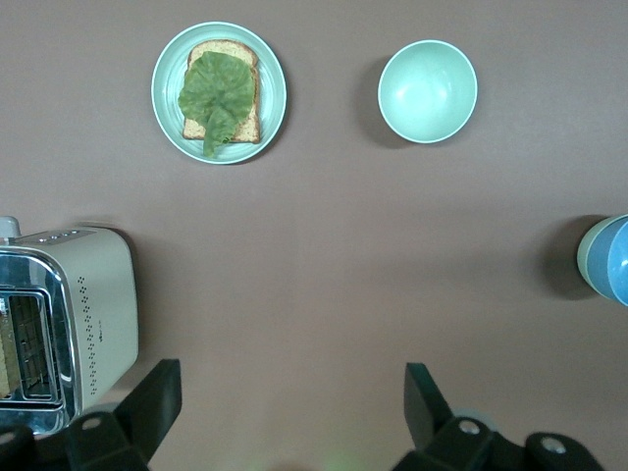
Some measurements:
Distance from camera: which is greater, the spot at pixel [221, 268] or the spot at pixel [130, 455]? the spot at pixel [221, 268]
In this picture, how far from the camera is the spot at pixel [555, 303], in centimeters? 62.4cm
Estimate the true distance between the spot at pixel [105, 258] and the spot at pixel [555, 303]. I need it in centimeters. 71.0cm
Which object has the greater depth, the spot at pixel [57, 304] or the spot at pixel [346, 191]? the spot at pixel [346, 191]
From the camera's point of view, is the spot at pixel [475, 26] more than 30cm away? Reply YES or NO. YES
